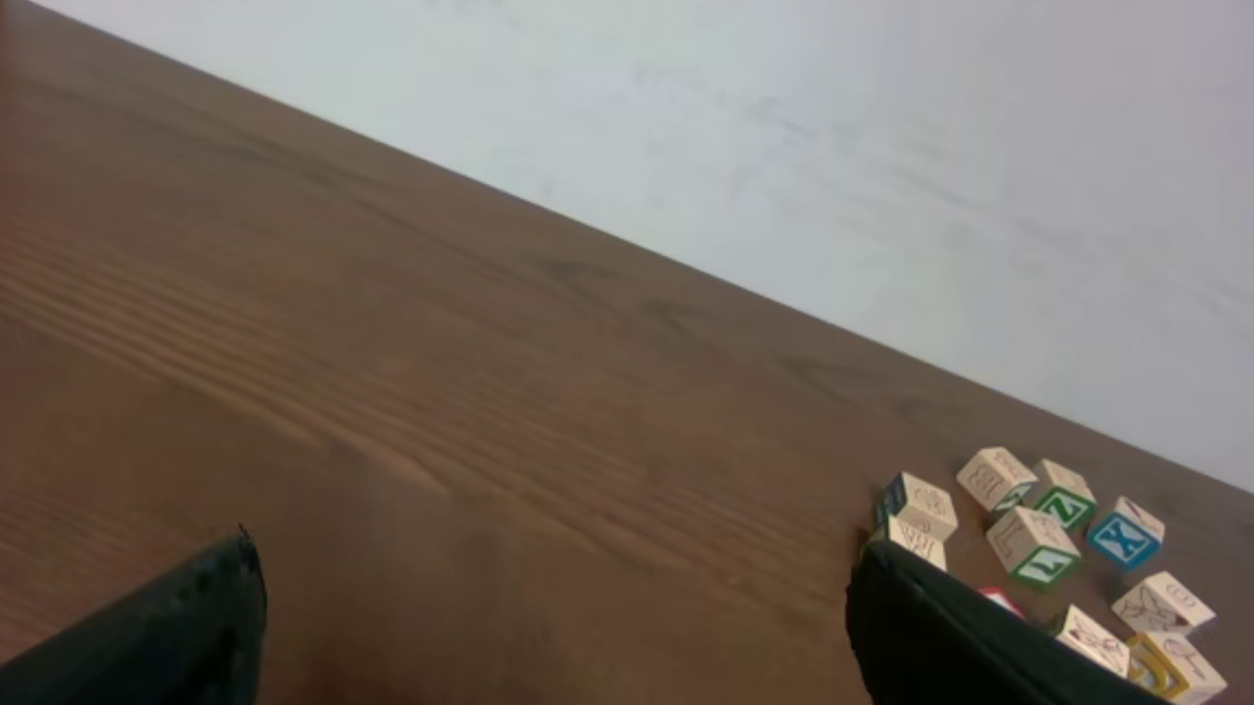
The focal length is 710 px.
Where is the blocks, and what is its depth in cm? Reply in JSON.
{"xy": [1036, 544], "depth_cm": 40.3}
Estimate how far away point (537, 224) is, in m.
0.580
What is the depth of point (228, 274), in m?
0.393
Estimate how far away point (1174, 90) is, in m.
0.499
